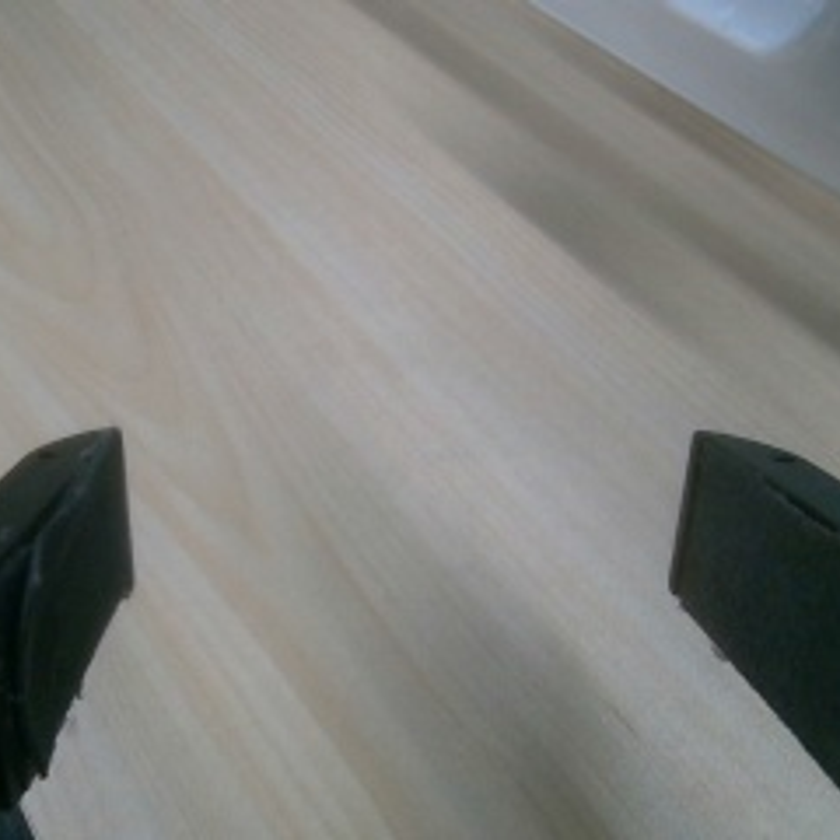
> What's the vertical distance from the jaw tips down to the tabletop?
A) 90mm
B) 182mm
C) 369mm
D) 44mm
D
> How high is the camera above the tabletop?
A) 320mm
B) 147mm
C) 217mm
B
